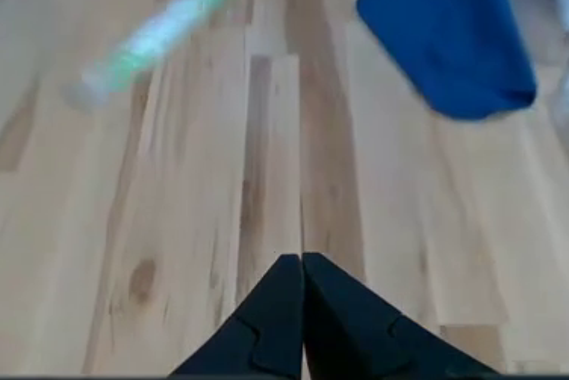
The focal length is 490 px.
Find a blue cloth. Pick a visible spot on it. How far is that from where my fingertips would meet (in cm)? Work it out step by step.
Where the fingertips would meet: at (309, 270), depth ≈ 10.9 cm
Blue cloth: at (438, 17), depth ≈ 46.7 cm
Ahead = object depth - fingertip depth = 46.7 - 10.9 = 35.8 cm
Right of the fingertips ≈ 15.8 cm
Down from the fingertips ≈ -18.0 cm
Distance = √(ahead² + right² + down²) = √(35.8² + 15.8² + (-18.0)²) = 43.1 cm
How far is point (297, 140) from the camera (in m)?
0.40
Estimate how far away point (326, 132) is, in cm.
40.2
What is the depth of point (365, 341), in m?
0.07
